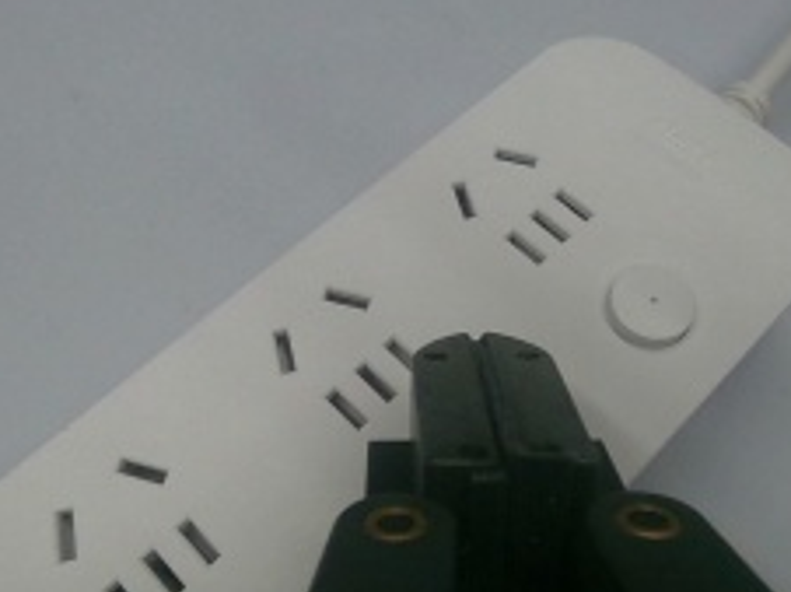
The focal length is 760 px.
The round button has a depth from the camera of 126 millimeters.
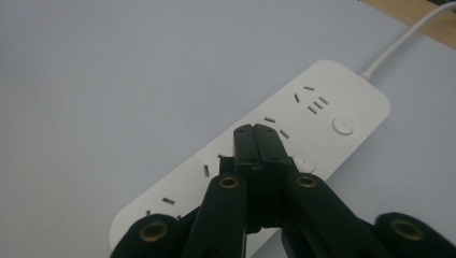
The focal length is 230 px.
The round button at [342, 122] has a depth from the camera of 160 millimeters.
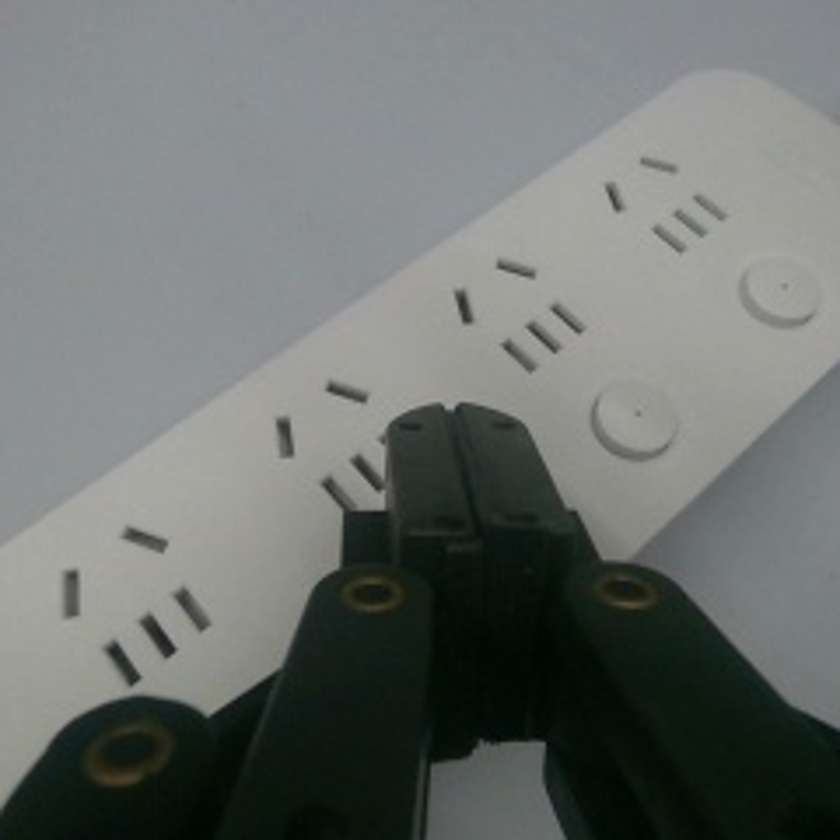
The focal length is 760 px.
The round button at [631, 407] has a depth from the camera of 133 millimeters.
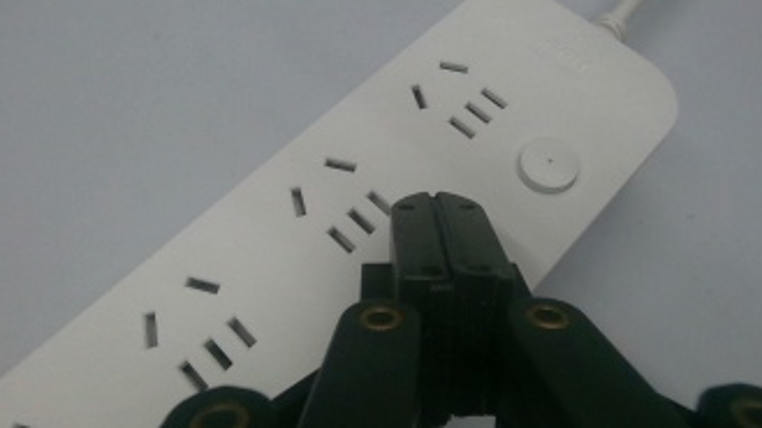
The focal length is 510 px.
The white power strip has a depth from the camera of 129 millimeters.
